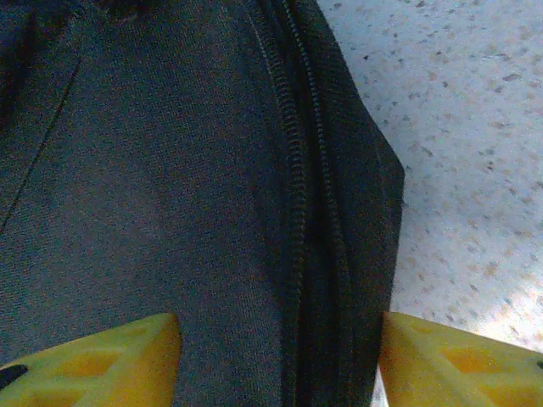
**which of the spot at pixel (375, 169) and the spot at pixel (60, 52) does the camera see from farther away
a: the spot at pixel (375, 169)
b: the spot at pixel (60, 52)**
b: the spot at pixel (60, 52)

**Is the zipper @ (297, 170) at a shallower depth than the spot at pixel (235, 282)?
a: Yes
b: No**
a: Yes

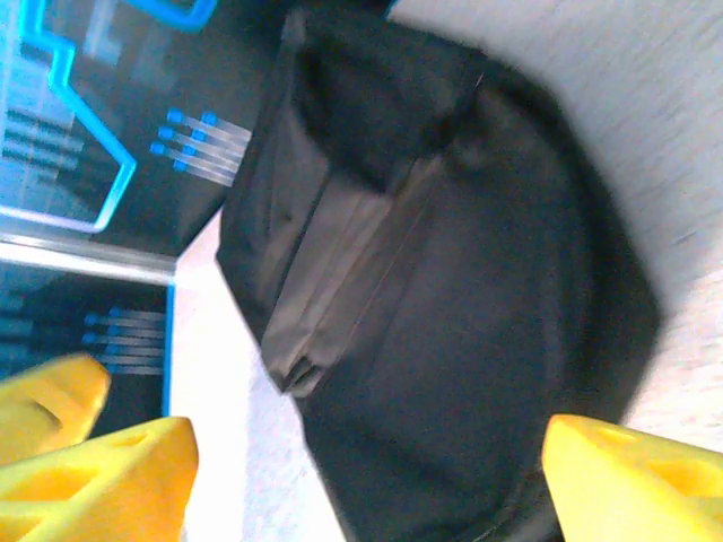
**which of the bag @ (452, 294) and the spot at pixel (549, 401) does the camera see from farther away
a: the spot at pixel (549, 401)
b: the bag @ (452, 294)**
b: the bag @ (452, 294)

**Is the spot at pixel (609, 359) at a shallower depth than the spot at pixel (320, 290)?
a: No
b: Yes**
b: Yes

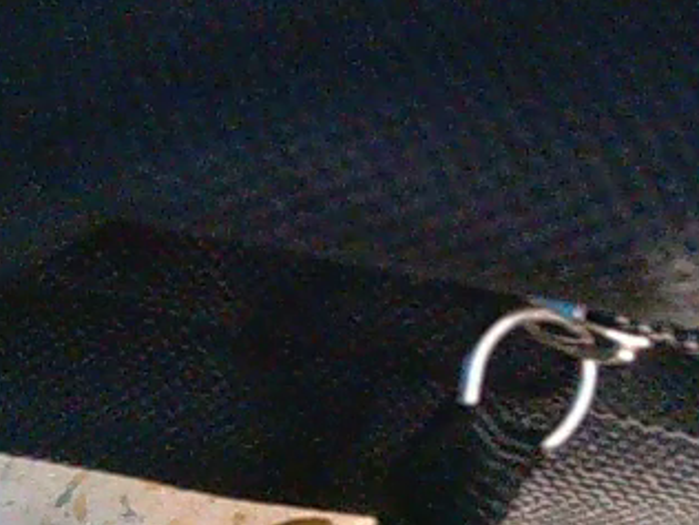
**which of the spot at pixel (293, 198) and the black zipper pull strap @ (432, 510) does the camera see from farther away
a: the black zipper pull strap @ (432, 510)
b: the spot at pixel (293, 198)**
a: the black zipper pull strap @ (432, 510)

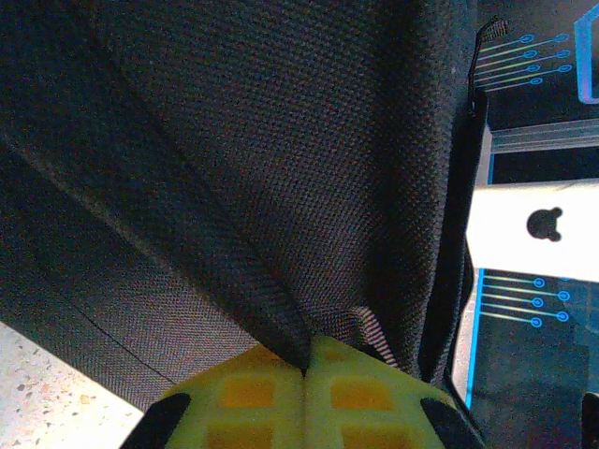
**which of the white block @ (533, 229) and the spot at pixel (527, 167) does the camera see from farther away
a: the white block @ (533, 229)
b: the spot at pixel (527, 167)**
b: the spot at pixel (527, 167)

